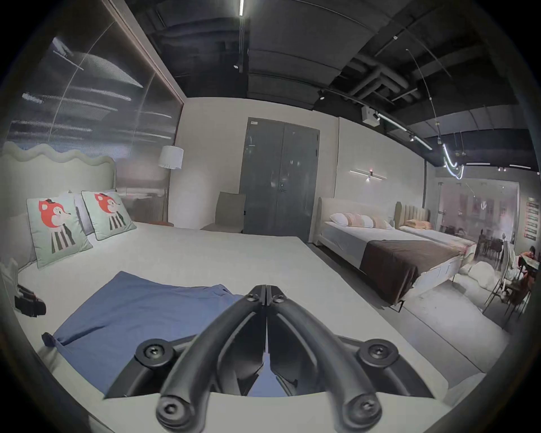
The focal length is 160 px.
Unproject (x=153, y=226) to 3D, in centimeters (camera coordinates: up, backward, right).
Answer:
(-8.1, -119.3, -104.5)

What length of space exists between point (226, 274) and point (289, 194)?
2.502 m

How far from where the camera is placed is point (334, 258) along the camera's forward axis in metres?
2.363

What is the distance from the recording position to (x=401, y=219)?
3278 mm

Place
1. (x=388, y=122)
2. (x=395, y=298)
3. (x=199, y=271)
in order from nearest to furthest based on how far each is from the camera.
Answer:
(x=199, y=271) < (x=395, y=298) < (x=388, y=122)

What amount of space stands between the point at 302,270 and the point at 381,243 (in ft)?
4.249

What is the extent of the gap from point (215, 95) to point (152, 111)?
141.7 cm

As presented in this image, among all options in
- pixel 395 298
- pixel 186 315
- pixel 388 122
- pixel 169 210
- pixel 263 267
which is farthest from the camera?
pixel 388 122

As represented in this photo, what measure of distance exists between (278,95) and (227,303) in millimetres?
3270

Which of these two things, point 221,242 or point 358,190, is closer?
point 221,242

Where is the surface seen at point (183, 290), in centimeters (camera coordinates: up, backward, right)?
(-25.3, -46.4, -30.2)

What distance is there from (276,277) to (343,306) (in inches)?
12.41

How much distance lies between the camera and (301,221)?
10.225ft

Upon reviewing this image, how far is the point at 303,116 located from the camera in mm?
2792

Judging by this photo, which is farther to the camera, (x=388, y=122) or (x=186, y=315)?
(x=388, y=122)

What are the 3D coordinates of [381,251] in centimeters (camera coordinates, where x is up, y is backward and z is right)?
(-34.2, -136.0, 113.4)

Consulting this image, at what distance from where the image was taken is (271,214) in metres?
3.000

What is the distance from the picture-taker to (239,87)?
2504 mm

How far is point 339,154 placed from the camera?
2981mm

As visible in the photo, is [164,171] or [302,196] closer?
[164,171]

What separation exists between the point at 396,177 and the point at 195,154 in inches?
186.42

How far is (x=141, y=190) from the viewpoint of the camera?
69.83 inches

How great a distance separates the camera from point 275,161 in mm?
2862
